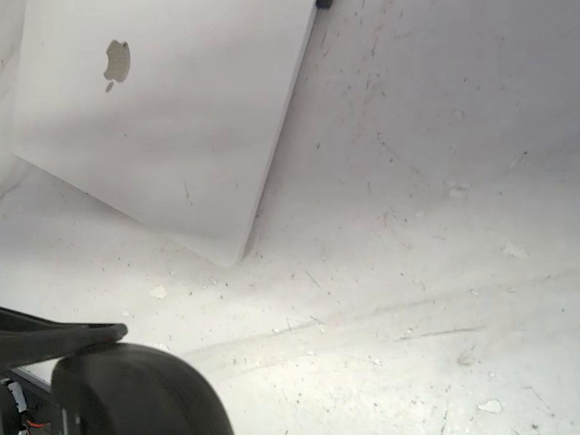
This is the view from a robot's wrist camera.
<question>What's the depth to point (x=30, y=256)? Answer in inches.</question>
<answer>about 15.6 inches</answer>
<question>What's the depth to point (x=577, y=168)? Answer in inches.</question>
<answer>about 8.6 inches</answer>
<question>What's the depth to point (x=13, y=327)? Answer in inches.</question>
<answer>about 5.4 inches</answer>
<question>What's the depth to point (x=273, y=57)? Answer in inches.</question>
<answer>about 10.4 inches</answer>
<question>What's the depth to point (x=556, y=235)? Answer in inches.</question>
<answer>about 8.7 inches</answer>
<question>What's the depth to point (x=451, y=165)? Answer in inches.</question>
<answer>about 9.3 inches</answer>
